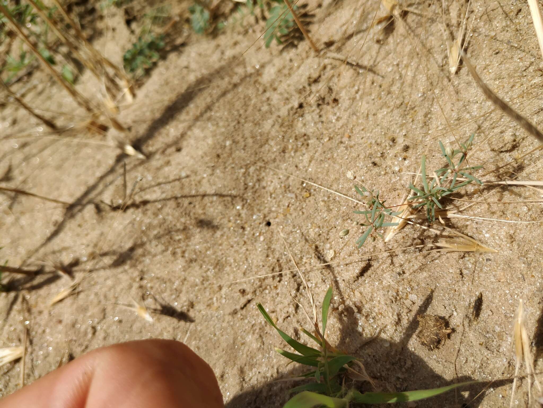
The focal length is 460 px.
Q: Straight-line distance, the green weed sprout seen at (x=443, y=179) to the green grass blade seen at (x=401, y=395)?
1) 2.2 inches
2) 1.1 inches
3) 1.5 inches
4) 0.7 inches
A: 1) 2.2 inches
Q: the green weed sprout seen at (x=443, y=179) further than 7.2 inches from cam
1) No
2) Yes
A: 1) No
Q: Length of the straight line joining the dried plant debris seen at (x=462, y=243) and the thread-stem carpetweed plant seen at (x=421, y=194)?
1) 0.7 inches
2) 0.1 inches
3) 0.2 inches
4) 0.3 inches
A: 1) 0.7 inches
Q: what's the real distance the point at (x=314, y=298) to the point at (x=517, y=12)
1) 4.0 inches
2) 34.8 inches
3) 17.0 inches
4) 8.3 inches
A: 1) 4.0 inches
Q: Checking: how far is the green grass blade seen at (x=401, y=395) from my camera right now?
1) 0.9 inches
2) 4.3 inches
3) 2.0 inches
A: 2) 4.3 inches
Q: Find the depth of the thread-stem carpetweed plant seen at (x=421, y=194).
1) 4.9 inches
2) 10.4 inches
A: 1) 4.9 inches
